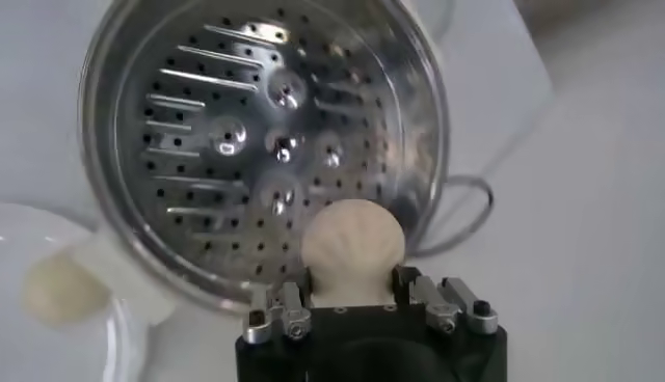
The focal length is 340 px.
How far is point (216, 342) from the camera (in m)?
0.49
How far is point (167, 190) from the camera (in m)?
0.30
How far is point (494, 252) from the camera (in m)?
0.58
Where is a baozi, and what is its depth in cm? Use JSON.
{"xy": [351, 251], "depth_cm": 23.0}
